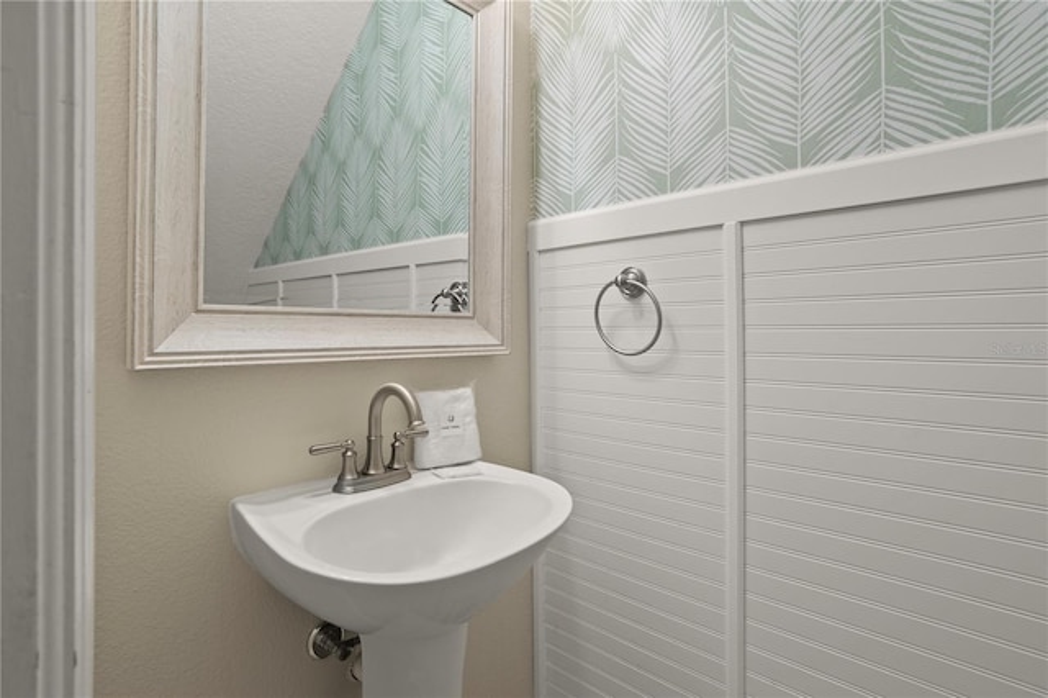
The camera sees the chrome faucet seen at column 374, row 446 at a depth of 1147 mm.
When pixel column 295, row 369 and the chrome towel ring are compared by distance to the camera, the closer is pixel column 295, row 369.
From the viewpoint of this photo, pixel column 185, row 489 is 1007 mm away.
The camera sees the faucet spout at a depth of 1144 mm.
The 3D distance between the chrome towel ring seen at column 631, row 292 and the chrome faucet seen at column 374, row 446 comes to 555 mm.
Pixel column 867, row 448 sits 1032 mm from the camera.
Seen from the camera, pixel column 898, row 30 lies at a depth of 1008 mm.
